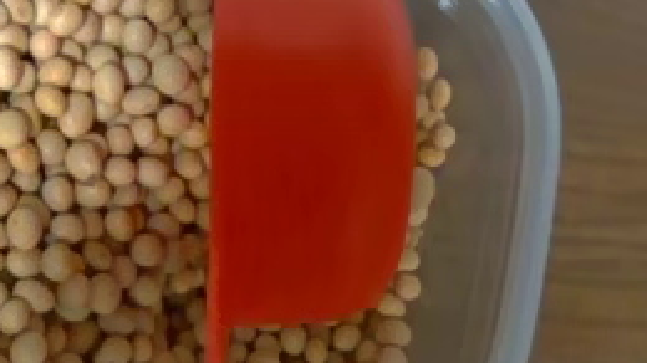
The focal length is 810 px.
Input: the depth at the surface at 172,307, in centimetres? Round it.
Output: 16 cm.
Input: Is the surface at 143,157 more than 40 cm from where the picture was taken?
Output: No.
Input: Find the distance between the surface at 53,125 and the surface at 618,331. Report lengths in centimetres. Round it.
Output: 20 cm.
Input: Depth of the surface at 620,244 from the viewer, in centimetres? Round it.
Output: 28 cm.
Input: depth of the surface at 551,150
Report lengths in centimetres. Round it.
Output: 17 cm.
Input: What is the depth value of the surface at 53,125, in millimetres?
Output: 149 mm.
